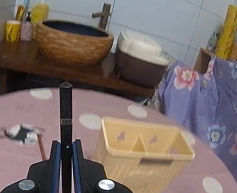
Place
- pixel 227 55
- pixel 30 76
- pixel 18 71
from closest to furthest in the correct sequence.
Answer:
pixel 18 71
pixel 30 76
pixel 227 55

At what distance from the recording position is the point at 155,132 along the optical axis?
332 mm

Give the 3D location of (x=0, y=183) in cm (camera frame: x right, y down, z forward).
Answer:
(-19.8, 15.7, 28.5)

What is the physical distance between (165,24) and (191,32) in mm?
214

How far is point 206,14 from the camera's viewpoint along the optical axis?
1.26m

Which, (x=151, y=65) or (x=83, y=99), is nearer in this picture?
(x=83, y=99)

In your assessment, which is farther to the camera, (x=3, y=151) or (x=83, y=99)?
(x=83, y=99)

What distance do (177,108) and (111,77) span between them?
0.34 metres

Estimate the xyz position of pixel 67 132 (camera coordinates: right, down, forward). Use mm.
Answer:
(-26, 19, 102)

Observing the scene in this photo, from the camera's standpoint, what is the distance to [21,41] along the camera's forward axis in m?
0.98

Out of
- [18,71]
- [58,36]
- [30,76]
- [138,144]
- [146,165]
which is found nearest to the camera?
[146,165]

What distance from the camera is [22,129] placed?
0.42 meters

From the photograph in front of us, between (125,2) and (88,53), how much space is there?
1.737 ft

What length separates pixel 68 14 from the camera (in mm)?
1110

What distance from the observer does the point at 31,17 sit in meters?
1.00

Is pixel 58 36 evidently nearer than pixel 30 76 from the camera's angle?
Yes

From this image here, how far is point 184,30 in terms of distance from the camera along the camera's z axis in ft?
4.24

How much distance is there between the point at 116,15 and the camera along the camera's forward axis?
1171mm

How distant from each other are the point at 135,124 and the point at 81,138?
0.654 feet

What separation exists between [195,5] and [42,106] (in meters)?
1.21

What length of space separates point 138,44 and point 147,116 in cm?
29.5

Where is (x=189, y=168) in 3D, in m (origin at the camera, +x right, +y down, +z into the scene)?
(0.200, 0.188, 0.496)

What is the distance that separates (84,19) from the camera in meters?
1.15
